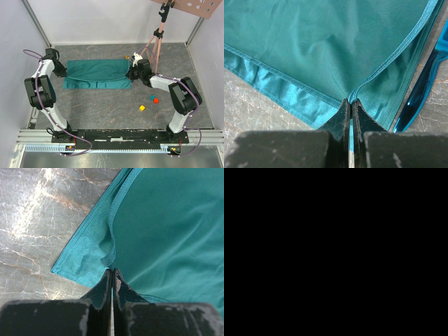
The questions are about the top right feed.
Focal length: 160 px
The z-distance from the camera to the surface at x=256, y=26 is 31.7 cm.
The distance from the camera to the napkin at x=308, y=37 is 25.3 cm.
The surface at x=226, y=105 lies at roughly 34.5 cm from the camera.
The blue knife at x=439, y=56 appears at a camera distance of 16.4 cm.
